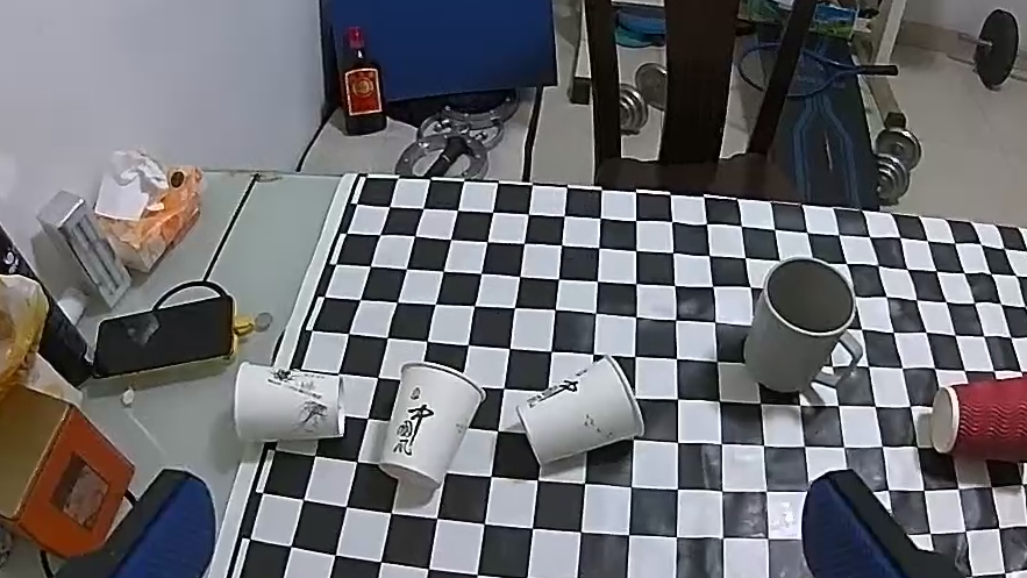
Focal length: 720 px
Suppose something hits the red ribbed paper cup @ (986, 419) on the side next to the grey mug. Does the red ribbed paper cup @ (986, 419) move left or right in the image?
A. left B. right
B
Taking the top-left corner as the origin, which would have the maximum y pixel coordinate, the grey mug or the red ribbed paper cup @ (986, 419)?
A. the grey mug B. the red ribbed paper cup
B
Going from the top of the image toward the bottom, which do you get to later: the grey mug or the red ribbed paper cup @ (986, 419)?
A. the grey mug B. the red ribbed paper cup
B
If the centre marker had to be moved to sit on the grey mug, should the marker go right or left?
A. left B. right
B
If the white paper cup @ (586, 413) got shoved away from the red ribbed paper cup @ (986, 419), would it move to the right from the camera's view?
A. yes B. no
B
